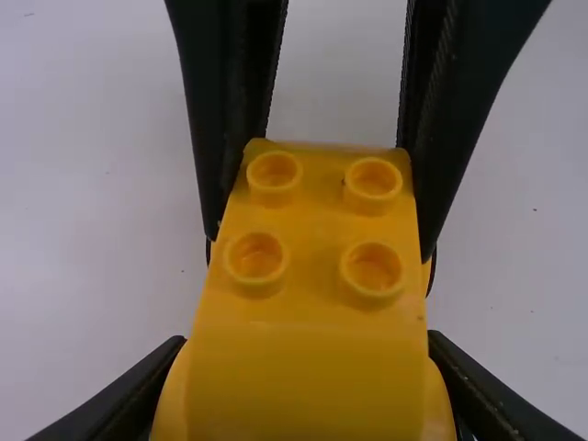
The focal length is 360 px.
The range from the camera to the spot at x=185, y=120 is 6 in.
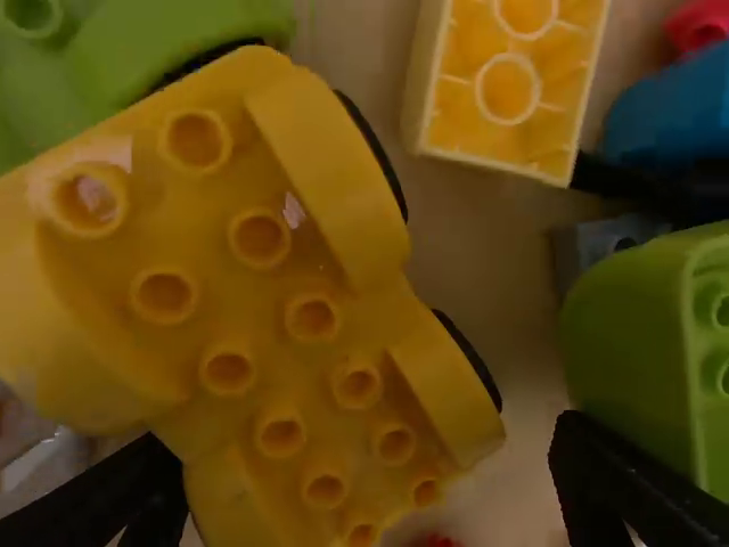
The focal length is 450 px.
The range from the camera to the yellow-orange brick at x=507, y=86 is 4 in.
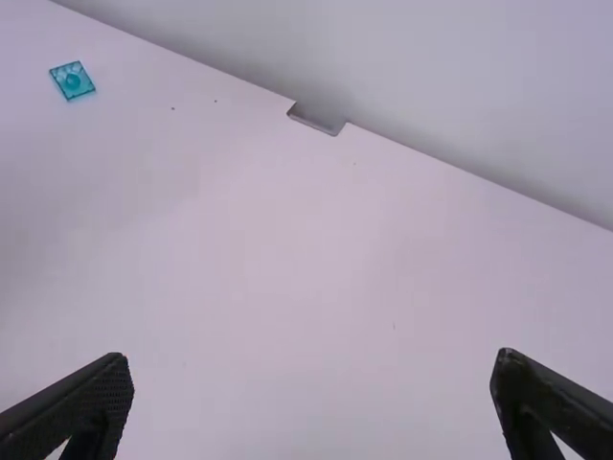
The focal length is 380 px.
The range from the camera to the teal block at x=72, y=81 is 16 in.
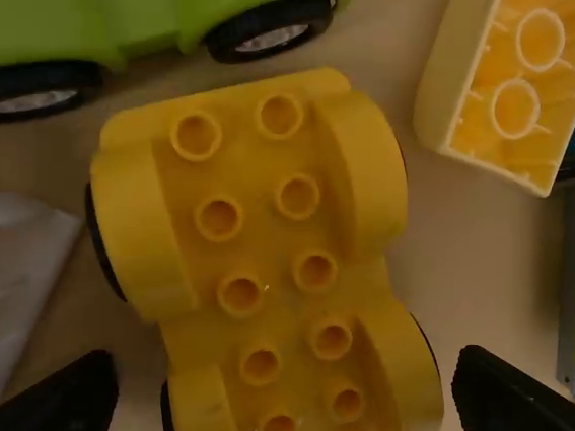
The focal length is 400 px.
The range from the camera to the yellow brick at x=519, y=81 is 4 in.
